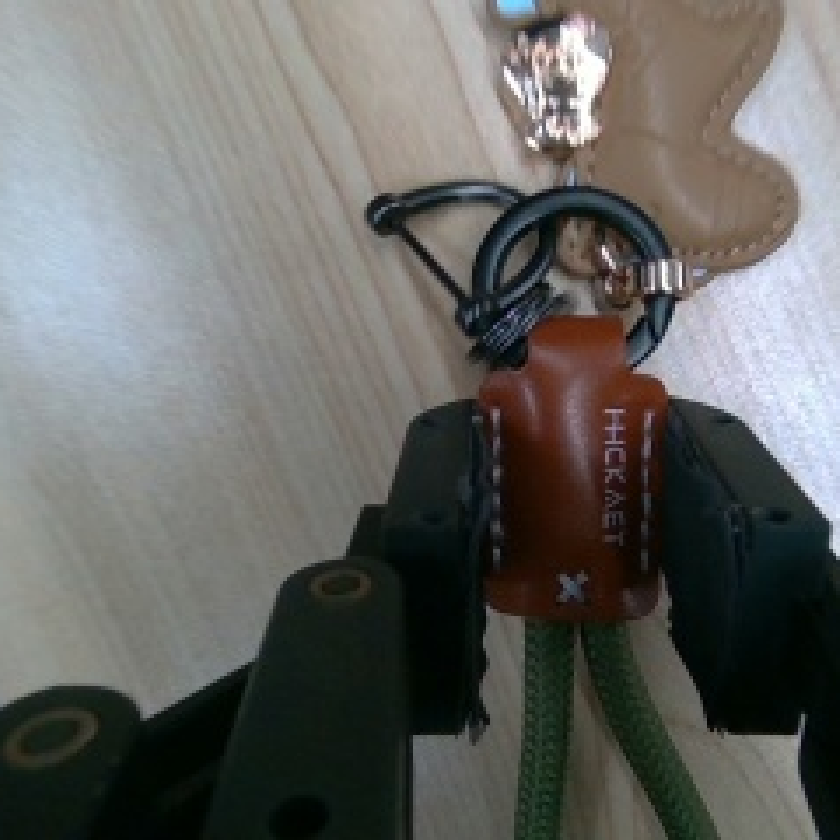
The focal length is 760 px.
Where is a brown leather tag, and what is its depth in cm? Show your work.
Position in the image: (572, 411)
Opposite edges: (574, 320), (574, 621)
Size in the image = 621 - 320 = 301 px
True size ≈ 3.5 cm
Distance = focal length * true size / size in the image = 760 * 3.5 / 301 = 8.8 cm
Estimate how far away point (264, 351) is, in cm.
11.6
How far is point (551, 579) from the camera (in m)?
0.09
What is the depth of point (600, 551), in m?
0.09
